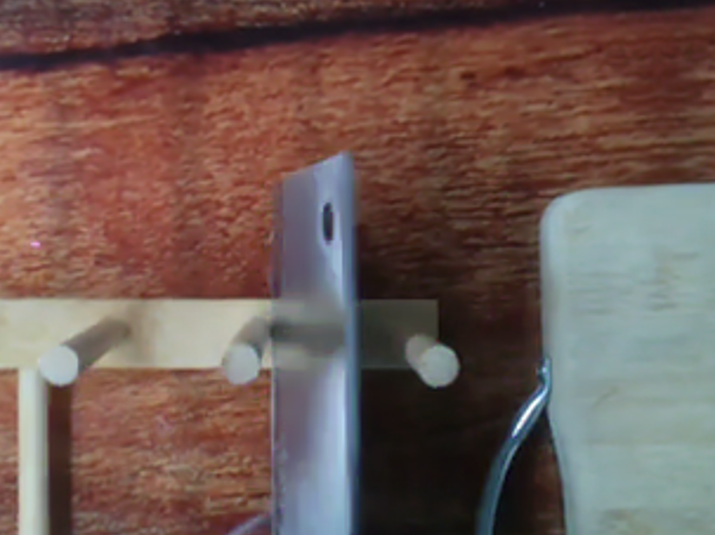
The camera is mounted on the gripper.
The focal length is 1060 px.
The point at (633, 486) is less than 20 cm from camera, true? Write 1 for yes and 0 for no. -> 0
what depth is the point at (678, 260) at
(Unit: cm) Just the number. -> 33.2
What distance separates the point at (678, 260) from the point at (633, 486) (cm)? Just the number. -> 7.1
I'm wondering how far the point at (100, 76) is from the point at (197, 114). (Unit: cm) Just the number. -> 3.3
